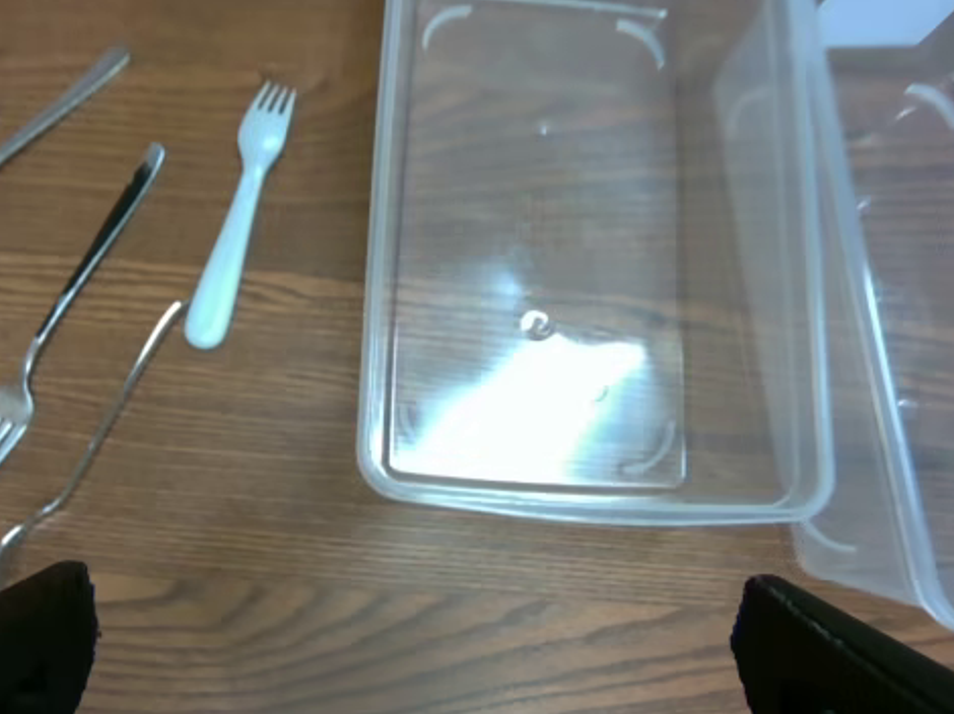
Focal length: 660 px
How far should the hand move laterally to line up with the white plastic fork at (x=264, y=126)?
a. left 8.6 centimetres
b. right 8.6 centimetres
a.
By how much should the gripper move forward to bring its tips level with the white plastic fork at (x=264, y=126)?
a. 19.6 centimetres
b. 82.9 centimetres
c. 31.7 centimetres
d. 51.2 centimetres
c.
